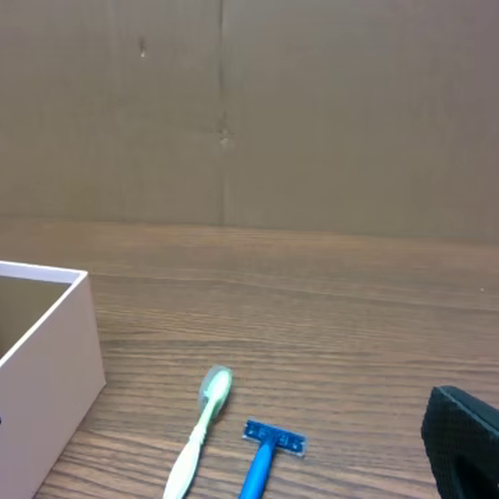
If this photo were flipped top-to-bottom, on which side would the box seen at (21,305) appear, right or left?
left
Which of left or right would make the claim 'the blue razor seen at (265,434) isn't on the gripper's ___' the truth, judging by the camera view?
left
